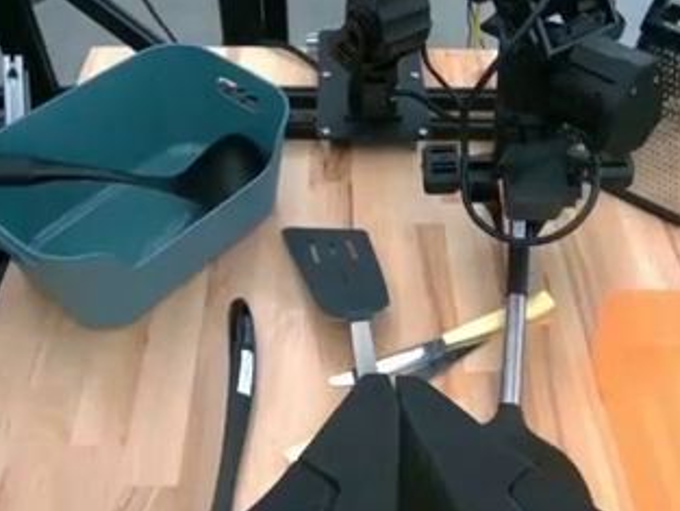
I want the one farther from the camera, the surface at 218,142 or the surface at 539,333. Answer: The surface at 218,142
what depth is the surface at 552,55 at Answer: About 51.3 cm
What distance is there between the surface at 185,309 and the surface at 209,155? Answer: About 16.9 cm
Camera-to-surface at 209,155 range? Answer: About 72.2 cm
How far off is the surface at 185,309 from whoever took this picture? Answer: About 64.7 cm
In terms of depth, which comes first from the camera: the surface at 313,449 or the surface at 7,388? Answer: The surface at 313,449
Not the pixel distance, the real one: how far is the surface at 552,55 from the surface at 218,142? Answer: About 35.7 cm
